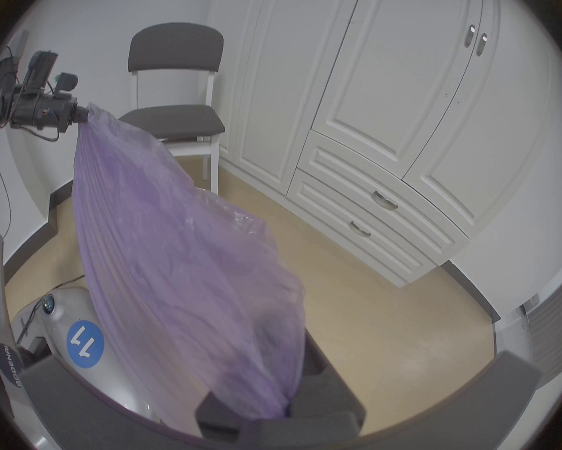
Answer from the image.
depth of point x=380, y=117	44.3 centimetres.
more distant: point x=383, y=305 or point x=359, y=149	Point x=383, y=305.
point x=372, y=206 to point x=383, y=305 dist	47.4 centimetres.
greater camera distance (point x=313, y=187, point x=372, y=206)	Point x=313, y=187.
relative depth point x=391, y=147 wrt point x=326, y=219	-31.8 centimetres.
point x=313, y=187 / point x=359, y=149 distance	26.5 centimetres.
